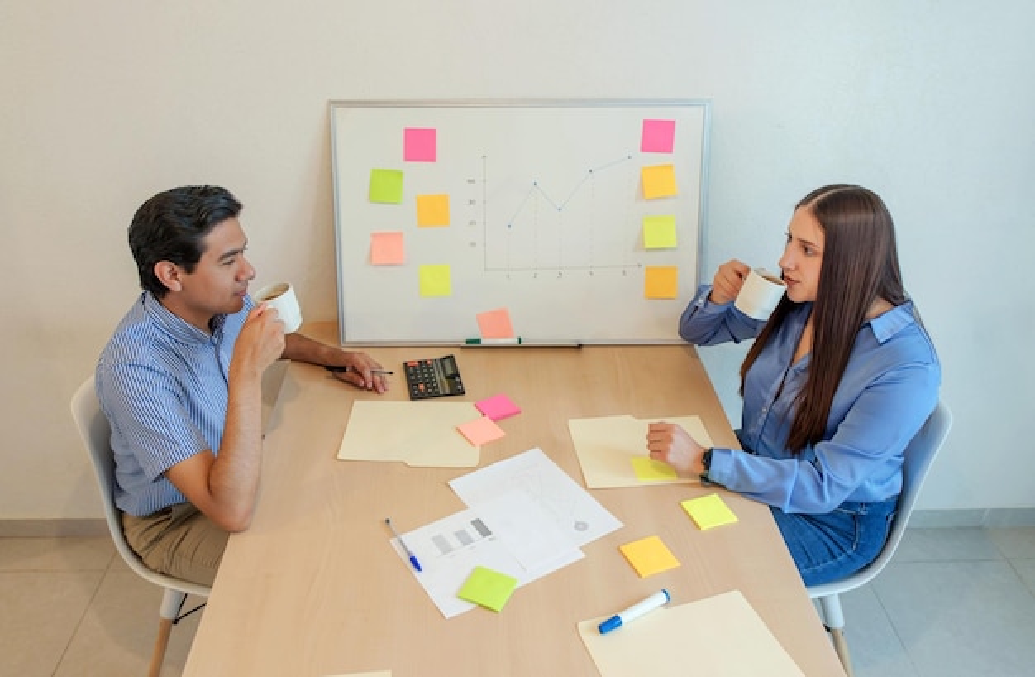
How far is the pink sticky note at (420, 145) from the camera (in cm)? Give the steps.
Opposite edges: (420, 127), (420, 162)
Real size parallel to the image plane ~ 8.7 cm
Size in pixels = 162 - 127 = 35 px
Focal length ~ 800 px
Distance from the camera = focal length * real size / size in pixels = 800 * 8.7 / 35 = 198.9 cm
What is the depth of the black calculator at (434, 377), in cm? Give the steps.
Opposite edges: (405, 381), (460, 374)
Real size parallel to the image plane ~ 13.0 cm
Size in pixels = sqrt((460 - 405)**2 + (381 - 374)**2) = 55 px
Distance from the camera = focal length * real size / size in pixels = 800 * 13.0 / 55 = 189.1 cm
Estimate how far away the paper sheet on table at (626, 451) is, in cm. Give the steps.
Opposite edges: (575, 452), (712, 443)
Real size parallel to the image plane ~ 28.6 cm
Size in pixels = sqrt((712 - 575)**2 + (452 - 443)**2) = 137 px
Distance from the camera = focal length * real size / size in pixels = 800 * 28.6 / 137 = 167.0 cm
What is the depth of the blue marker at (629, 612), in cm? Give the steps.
Opposite edges: (598, 631), (670, 593)
Real size parallel to the image plane ~ 12.6 cm
Size in pixels = sqrt((670 - 598)**2 + (631 - 593)**2) = 81 px
Distance from the camera = focal length * real size / size in pixels = 800 * 12.6 / 81 = 124.4 cm
